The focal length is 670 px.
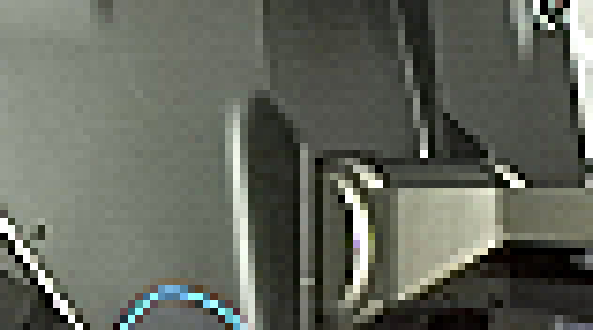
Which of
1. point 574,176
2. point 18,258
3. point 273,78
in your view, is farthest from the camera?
point 574,176

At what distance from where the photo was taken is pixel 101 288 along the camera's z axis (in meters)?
0.453

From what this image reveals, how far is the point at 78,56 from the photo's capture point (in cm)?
47.4

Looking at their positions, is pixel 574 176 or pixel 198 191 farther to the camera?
pixel 574 176

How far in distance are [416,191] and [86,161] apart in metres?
0.226

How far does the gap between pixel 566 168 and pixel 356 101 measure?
0.293 metres

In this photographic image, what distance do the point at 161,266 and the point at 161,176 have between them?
0.216 feet

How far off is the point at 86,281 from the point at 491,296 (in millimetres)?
265

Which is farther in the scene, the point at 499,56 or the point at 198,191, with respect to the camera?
the point at 499,56

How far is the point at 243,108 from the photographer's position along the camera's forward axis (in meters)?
0.538

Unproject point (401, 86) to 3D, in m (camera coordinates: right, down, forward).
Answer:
(0.105, -0.078, 0.680)

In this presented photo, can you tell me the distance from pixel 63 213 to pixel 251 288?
146 millimetres

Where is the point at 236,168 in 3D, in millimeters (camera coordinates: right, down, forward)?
(-47, 3, 524)

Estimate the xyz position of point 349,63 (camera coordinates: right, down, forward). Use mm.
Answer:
(50, -95, 648)

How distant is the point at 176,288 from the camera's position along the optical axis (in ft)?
1.574

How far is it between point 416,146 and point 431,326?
0.178m

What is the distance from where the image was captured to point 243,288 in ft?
1.642

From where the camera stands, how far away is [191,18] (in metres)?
0.526

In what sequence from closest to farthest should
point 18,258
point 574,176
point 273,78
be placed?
point 18,258, point 273,78, point 574,176

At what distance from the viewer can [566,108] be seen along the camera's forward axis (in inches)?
31.01

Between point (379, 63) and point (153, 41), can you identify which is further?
point (379, 63)

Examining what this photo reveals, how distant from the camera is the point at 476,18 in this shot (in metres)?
0.713

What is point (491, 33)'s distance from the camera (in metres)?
0.725
